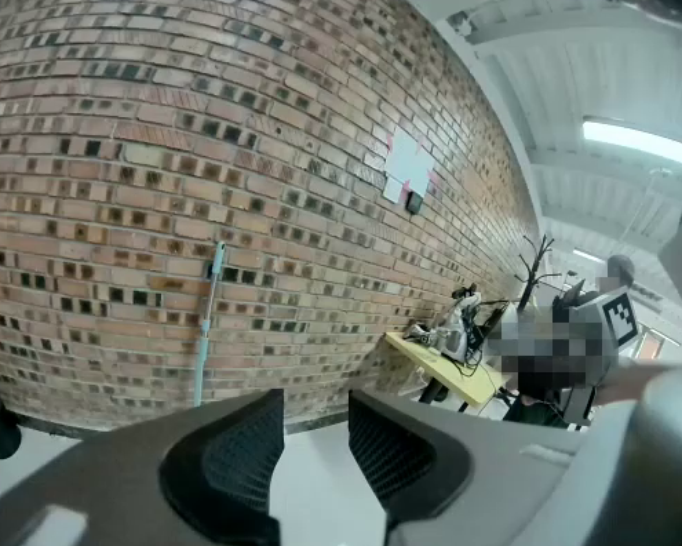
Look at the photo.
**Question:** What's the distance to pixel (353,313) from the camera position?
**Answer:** around 98.0 centimeters

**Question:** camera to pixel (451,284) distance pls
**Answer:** around 143.7 centimeters

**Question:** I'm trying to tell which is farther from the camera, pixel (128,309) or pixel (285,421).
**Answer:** pixel (285,421)

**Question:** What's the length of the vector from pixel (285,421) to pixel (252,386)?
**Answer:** around 37.9 centimeters

